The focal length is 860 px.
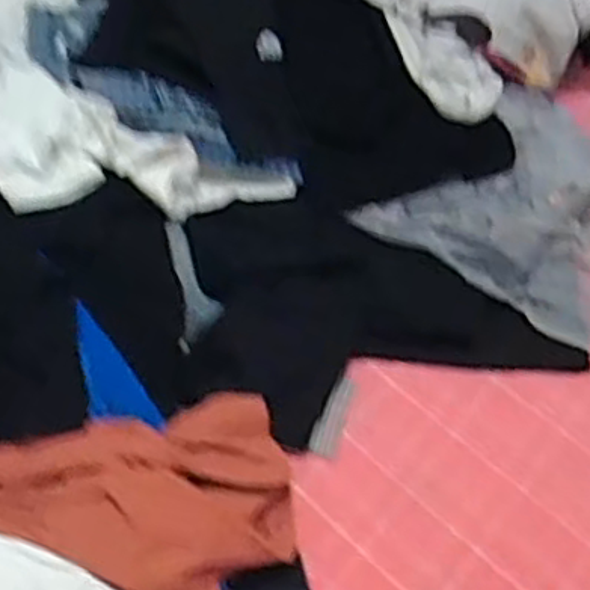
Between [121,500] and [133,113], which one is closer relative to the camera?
[121,500]

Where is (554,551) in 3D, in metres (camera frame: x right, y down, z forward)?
(0.246, 0.240, 0.895)

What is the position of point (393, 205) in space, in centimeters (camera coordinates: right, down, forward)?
(10.9, -10.1, 96.7)

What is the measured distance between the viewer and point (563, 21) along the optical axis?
990 millimetres

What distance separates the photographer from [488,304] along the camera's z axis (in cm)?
95.2

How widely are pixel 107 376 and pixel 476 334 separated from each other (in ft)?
1.297

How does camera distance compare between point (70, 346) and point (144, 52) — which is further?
point (144, 52)

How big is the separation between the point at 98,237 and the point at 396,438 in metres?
0.372

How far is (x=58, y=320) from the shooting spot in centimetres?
81.0

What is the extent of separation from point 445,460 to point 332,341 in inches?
6.45

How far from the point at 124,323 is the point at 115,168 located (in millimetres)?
163

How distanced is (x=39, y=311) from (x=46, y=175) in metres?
0.140

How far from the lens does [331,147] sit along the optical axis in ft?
3.233

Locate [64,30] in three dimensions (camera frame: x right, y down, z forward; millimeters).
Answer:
(-302, -344, 1069)

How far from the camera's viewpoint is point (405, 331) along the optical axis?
0.953m

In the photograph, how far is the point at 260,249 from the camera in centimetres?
93.8

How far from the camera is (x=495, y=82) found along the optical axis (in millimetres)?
962

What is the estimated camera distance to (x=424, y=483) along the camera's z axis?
0.921 meters

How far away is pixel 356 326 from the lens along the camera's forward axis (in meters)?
0.948

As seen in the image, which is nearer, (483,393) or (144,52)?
(483,393)

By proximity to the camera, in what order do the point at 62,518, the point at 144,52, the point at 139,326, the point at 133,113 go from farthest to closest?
the point at 144,52, the point at 133,113, the point at 139,326, the point at 62,518

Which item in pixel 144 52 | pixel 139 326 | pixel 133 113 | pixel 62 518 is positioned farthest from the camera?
pixel 144 52

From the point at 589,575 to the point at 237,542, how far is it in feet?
1.125
